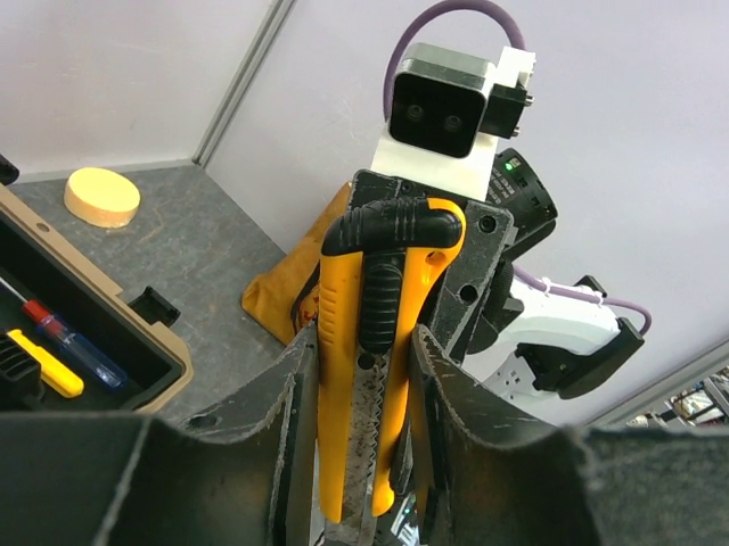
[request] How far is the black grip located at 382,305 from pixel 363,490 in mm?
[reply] Close to 71 millimeters.
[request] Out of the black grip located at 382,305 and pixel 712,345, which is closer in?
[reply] The black grip located at 382,305, it seems.
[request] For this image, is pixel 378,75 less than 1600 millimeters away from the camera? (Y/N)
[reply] Y
